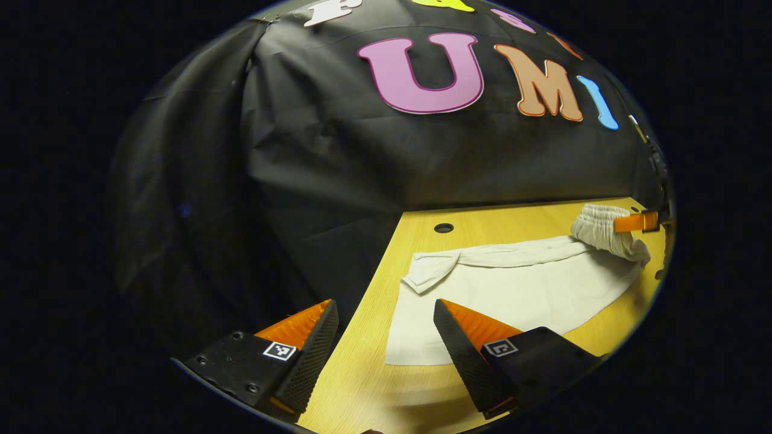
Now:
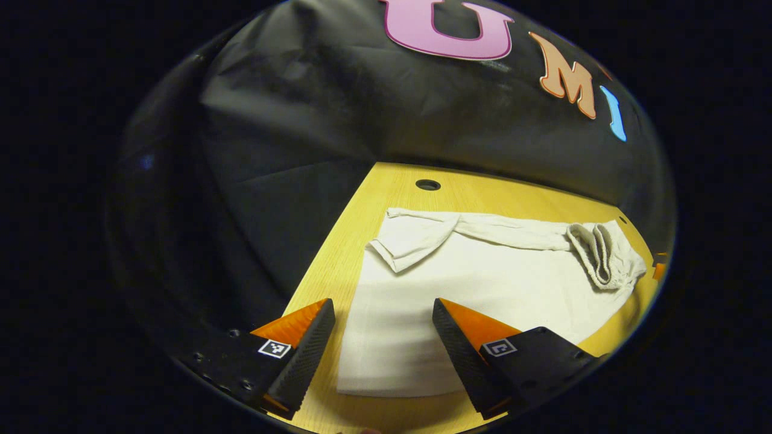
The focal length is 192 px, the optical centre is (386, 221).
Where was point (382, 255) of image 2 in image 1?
[409, 284]
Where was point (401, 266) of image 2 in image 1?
[421, 289]
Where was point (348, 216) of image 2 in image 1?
[386, 261]
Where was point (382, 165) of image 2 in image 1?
[408, 215]
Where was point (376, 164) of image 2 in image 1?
[403, 214]
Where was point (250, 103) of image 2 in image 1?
[292, 177]
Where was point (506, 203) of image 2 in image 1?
[508, 231]
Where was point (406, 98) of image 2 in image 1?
[414, 160]
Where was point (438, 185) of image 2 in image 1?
[451, 227]
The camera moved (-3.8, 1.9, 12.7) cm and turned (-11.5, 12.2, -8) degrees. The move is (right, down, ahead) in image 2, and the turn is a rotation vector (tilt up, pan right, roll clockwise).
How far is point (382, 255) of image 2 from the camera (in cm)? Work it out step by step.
Same point in image 1: (409, 284)
Lens distortion: too large to triangulate
Depth by eye ~ 20.9 cm
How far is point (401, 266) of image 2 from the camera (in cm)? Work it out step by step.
Same point in image 1: (421, 289)
Lens distortion: too large to triangulate
Depth by eye ~ 19.7 cm
